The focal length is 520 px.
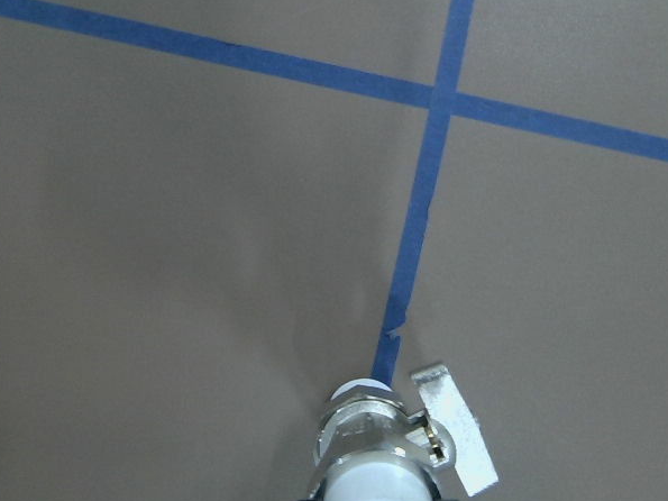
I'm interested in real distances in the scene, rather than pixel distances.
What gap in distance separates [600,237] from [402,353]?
0.334 feet

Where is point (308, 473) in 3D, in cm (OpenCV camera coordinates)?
(-1.2, 10.2, 23.8)

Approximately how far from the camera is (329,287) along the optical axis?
231 millimetres

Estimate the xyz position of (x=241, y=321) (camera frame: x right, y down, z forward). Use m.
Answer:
(-0.041, 0.032, 0.233)

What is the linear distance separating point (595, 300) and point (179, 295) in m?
0.186

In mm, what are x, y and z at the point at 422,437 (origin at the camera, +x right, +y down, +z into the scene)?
(30, 63, 176)

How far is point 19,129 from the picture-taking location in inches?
8.89

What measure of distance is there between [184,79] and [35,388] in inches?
6.00

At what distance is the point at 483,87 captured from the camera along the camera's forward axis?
0.225 meters

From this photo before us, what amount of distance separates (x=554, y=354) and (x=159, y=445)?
183 millimetres

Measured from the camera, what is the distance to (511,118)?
0.740 ft

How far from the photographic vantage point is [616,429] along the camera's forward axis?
23.7cm

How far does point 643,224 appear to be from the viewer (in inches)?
9.02

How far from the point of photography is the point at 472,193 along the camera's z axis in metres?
0.228

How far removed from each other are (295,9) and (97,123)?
98 millimetres

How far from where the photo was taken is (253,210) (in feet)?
0.750

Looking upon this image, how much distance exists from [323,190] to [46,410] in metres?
0.159

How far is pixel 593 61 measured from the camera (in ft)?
0.734
